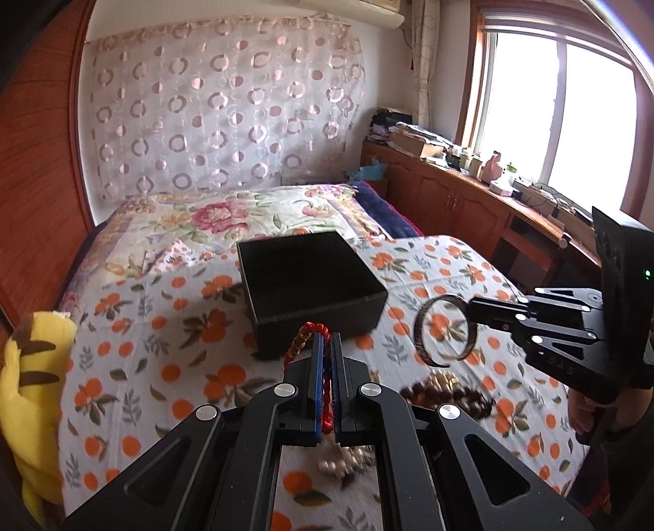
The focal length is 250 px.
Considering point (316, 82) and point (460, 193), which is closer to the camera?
point (460, 193)

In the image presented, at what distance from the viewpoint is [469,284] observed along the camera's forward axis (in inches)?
14.21

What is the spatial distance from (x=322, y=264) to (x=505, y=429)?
0.300m

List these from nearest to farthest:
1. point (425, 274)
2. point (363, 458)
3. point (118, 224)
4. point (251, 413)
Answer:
point (251, 413) < point (363, 458) < point (425, 274) < point (118, 224)

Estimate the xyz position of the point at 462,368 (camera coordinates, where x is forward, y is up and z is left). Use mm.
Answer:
(236, -100, -150)

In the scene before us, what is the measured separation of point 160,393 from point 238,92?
203.0 centimetres

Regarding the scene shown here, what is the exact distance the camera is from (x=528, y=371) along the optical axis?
0.229 meters

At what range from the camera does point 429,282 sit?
0.352 m

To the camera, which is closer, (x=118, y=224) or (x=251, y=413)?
(x=251, y=413)

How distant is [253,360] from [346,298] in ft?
0.421

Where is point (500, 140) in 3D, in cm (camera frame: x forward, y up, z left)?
(135.0, 104.4, -131.6)

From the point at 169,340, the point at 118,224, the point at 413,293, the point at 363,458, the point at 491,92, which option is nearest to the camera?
the point at 363,458

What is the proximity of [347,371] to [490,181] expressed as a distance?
1568mm

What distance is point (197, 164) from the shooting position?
1654mm

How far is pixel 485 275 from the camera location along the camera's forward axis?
38.8 cm

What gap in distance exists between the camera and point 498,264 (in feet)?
4.212

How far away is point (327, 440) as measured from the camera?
6.59 inches

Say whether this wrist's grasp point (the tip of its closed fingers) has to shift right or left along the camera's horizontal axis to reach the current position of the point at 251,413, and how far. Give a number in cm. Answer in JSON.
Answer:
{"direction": "left", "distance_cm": 2.2}

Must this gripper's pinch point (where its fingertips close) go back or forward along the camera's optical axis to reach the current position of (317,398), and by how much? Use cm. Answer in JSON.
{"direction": "back", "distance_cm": 5.4}

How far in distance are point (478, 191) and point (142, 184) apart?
2.391 meters

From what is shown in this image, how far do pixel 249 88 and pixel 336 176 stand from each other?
3.671 ft

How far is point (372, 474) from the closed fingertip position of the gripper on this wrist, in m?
0.125

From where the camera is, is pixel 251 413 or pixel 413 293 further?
pixel 413 293

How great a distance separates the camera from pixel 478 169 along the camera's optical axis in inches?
54.45

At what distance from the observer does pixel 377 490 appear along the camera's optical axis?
0.454ft

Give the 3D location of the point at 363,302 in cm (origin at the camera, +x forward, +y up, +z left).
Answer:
(22.4, -2.2, -3.3)

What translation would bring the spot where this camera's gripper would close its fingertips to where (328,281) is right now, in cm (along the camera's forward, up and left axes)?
(18.9, 3.1, -0.2)
